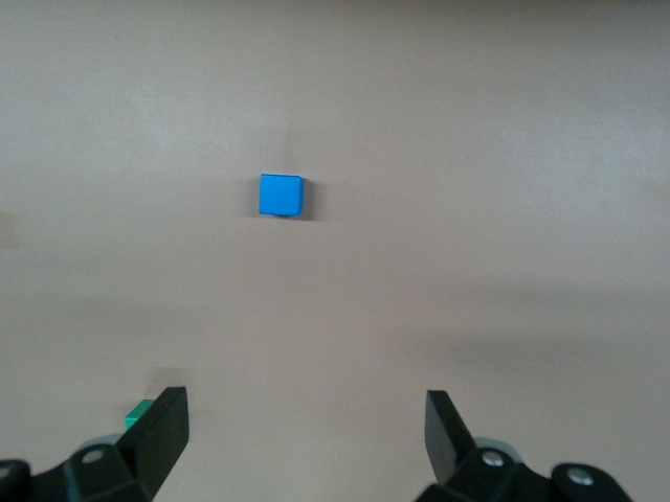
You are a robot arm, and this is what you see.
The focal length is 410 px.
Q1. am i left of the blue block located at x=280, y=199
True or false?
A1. false

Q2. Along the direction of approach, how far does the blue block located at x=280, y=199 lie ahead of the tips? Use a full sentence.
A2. The axial distance from the jaws to the blue block located at x=280, y=199 is 0.341 metres.

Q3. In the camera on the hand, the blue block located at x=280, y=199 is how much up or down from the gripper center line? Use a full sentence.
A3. The TCP, moving up or down in the tool frame to center on the blue block located at x=280, y=199, needs to go 0.086 metres up.

